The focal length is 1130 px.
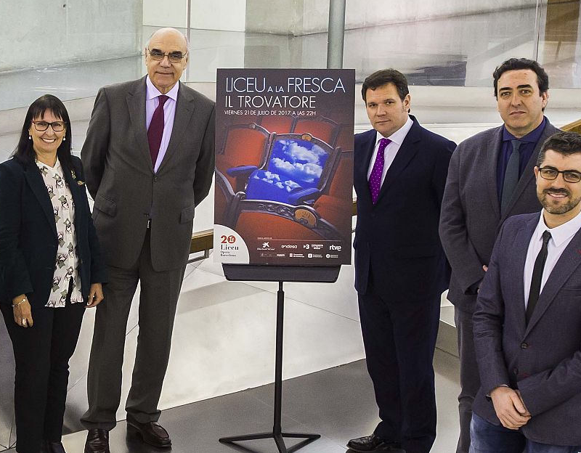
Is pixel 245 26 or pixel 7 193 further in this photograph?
pixel 245 26

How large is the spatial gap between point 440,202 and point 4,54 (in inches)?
91.6

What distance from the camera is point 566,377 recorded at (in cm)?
348

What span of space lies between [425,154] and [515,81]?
1.85ft

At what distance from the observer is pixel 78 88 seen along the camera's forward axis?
5.76 m

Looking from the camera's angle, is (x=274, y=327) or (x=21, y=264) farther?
(x=274, y=327)

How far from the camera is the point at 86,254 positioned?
175 inches

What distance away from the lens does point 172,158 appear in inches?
183

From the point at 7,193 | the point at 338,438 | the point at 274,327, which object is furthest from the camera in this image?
the point at 274,327

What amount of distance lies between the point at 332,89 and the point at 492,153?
858 mm

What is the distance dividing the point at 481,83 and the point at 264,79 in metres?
2.81

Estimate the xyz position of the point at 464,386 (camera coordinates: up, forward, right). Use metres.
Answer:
(-0.61, 4.32, 0.66)

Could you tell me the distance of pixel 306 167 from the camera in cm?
473

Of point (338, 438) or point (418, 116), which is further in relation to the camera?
point (418, 116)

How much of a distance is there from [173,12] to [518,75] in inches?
101

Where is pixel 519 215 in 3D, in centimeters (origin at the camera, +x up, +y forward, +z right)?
(4, 380, 75)

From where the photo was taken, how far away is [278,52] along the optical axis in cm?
679

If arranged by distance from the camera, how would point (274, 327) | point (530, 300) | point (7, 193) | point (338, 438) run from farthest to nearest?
point (274, 327) > point (338, 438) > point (7, 193) > point (530, 300)

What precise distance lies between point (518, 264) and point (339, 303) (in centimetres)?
280

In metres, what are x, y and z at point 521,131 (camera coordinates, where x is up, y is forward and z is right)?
(0.34, 4.10, 0.81)

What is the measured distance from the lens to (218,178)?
15.4 feet

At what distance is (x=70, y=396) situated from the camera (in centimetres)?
543

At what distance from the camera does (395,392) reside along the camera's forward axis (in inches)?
194
